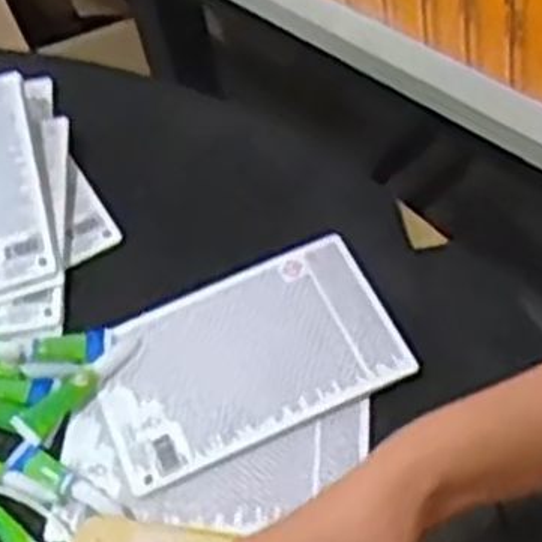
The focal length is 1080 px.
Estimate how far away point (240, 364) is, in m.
0.625
